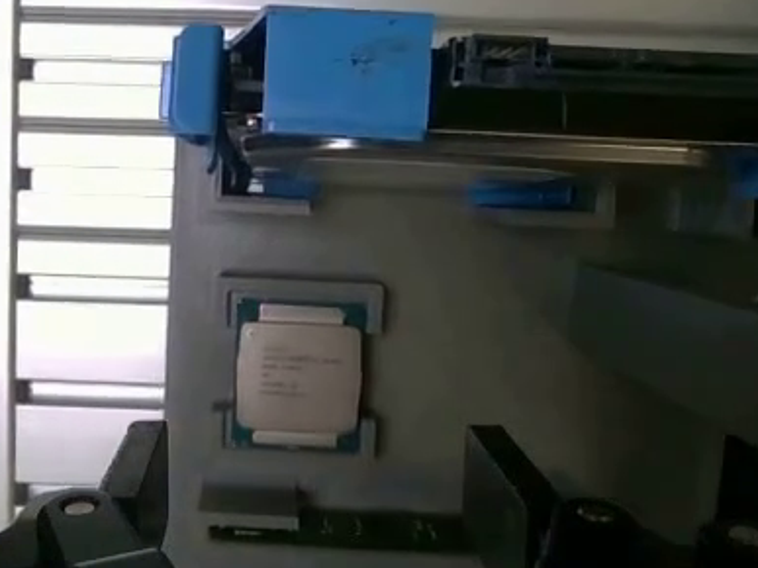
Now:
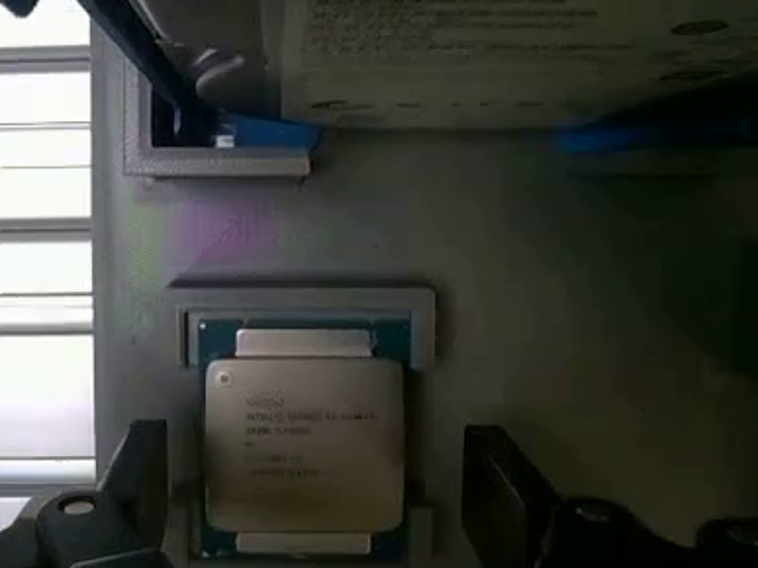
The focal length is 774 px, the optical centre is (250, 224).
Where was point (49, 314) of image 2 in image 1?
[139, 290]
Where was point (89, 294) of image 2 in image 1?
[166, 279]
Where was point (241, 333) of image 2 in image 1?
[262, 307]
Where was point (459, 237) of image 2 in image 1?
[401, 254]
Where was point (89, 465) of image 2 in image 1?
[159, 392]
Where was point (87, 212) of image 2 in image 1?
[168, 226]
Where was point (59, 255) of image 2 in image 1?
[149, 253]
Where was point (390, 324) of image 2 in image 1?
[355, 305]
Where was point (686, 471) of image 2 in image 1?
[538, 408]
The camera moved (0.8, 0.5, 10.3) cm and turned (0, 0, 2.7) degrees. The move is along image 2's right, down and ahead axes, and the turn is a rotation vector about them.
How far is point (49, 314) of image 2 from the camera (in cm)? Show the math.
Match in image 1: (139, 290)
Lens distortion: small
Without the rotation = (139, 290) rotated by (0, 0, -2.7) degrees = (142, 295)
Disparity in x = 142 - 49 = 93 px
Pixels from centre = 142 - 250 = -108 px
Depth = (focal length · move right - pixels from centre · move ahead) / disparity = (774 · 0.8 - (-108) · 10.3) / 93 = (619.2 - (-1112.4)) / 93 = 1731.6 / 93 = 18.6 cm
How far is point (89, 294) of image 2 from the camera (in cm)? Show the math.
Match in image 1: (166, 279)
Lens distortion: small
Without the rotation = (166, 279) rotated by (0, 0, -2.7) degrees = (169, 283)
Disparity in x = 169 - 89 = 80 px
Pixels from centre = 169 - 250 = -81 px
Depth = (focal length · move right - pixels from centre · move ahead) / disparity = (774 · 0.8 - (-81) · 10.3) / 80 = (619.2 - (-834.3)) / 80 = 1453.5 / 80 = 18.2 cm
